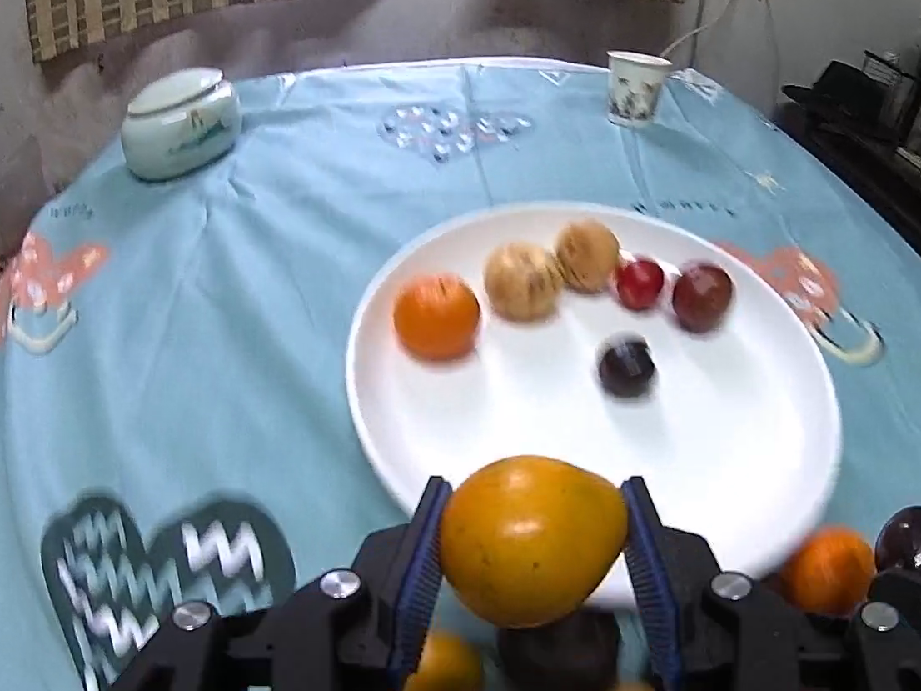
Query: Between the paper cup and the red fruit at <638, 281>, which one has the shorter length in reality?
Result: the red fruit
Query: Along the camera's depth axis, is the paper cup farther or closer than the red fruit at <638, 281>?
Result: farther
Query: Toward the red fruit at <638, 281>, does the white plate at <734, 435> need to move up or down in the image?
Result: up
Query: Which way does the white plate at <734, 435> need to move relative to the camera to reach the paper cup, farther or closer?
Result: farther
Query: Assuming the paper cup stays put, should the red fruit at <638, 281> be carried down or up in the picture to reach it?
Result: up
